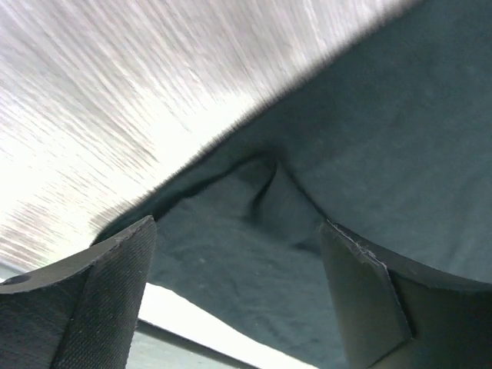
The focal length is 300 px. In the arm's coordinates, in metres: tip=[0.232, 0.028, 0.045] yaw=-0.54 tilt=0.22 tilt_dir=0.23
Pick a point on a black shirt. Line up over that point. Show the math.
Black shirt: at (369, 154)
Where the gripper would land: (230, 178)
Offset right in the image ≈ 0.083 m
Offset up in the image ≈ 0.010 m
Image right, in the arm's axes = (cos(yaw), sin(yaw)) = (cos(-0.54), sin(-0.54)) = (0.858, -0.514)
Image up, in the arm's axes = (-sin(yaw), cos(yaw)) = (0.514, 0.858)
Move = offset right × image right + offset up × image up = 0.083 × (0.858, -0.514) + 0.010 × (0.514, 0.858) = (0.076, -0.034) m
Target = tip + move = (0.232, 0.028) + (0.076, -0.034) = (0.308, -0.006) m
Length of the move = √(0.076² + (-0.034)²) = 0.083 m
Lined up already (within 0.02 m)? 0.083 ≥ 0.02, so no
